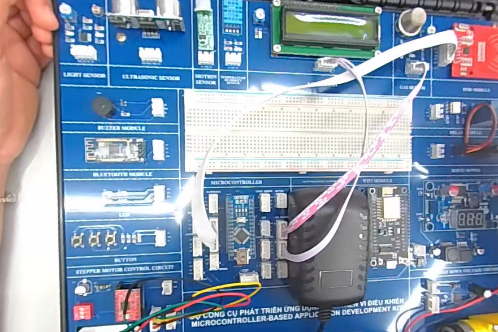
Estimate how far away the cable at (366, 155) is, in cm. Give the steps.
Endpoints: (427, 71), (290, 233)
Physical size ≈ 14.3 cm
Apparent size = √((427 - 290)² + (233 - 71)²) = 212 px
Focal length ≈ 320 px
Depth = focal length · physical size / apparent size = 320 · 14.3 / 212 = 21.6 cm
